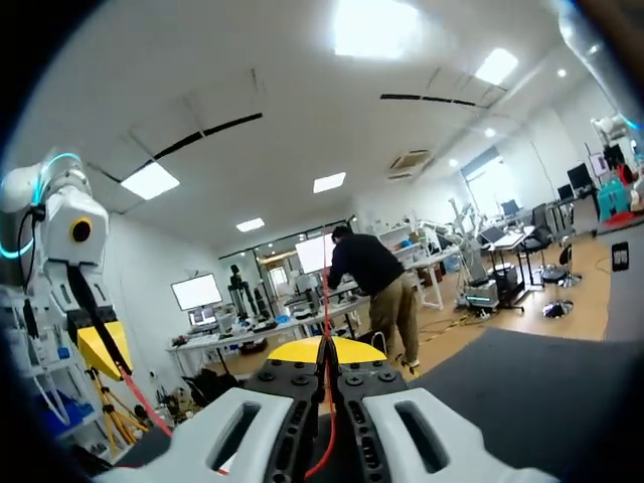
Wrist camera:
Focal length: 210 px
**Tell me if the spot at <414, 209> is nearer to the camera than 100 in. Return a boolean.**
false

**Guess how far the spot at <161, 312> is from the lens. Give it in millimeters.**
about 2383 mm

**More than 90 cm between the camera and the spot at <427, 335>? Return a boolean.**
true

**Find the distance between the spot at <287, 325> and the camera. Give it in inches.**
about 70.4 in

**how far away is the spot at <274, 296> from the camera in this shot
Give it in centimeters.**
about 496.4 cm

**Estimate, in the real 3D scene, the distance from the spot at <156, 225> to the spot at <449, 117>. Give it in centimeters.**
about 509.9 cm

